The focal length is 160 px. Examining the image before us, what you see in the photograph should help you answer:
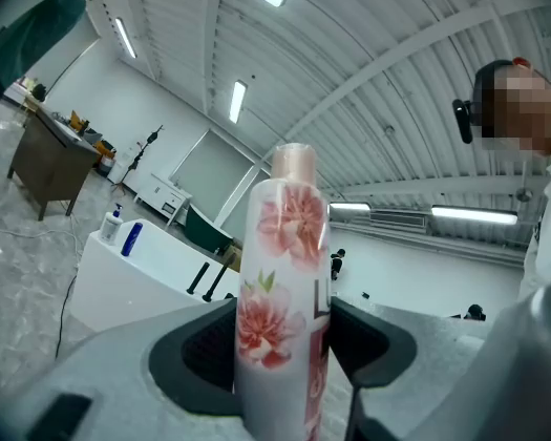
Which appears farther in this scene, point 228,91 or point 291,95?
point 228,91

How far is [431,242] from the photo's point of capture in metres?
2.21

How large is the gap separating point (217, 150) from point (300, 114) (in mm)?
2672

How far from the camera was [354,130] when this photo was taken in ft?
6.42

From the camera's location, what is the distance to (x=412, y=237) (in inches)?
100.14

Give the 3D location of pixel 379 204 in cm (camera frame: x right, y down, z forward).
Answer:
(231.8, -36.8, 313.9)

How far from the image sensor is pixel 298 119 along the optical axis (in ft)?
7.89

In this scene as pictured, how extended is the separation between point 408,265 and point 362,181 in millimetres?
2087

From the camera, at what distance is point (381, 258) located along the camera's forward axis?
3322mm

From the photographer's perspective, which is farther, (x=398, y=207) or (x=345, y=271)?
(x=345, y=271)

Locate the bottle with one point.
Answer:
[282,303]

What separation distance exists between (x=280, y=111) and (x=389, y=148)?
1877 millimetres

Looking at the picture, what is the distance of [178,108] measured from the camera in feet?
11.29

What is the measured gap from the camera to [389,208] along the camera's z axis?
114.22 inches

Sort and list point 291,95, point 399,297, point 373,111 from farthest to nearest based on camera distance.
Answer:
1. point 399,297
2. point 291,95
3. point 373,111

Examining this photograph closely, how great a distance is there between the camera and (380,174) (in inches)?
93.86

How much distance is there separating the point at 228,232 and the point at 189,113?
3478 millimetres

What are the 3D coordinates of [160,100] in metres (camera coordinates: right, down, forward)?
(-3.166, -3.226, 3.180)
